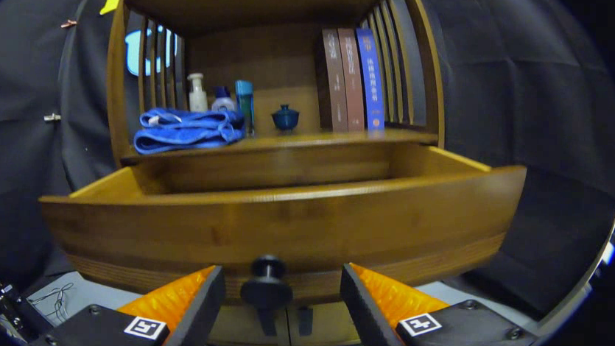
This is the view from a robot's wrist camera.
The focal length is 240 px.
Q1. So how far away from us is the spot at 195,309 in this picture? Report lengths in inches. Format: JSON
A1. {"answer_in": 3.3}

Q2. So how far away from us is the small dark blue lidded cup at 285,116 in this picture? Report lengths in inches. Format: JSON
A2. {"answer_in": 21.8}

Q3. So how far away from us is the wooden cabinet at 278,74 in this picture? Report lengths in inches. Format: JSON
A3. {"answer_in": 24.8}

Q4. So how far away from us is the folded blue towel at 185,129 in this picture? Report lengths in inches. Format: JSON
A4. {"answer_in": 13.7}

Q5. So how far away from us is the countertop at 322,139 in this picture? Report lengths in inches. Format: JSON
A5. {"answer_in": 14.2}

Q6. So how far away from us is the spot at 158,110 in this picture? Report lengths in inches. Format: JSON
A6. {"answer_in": 14.4}

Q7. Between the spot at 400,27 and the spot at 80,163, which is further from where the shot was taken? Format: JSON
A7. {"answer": "spot at 80,163"}

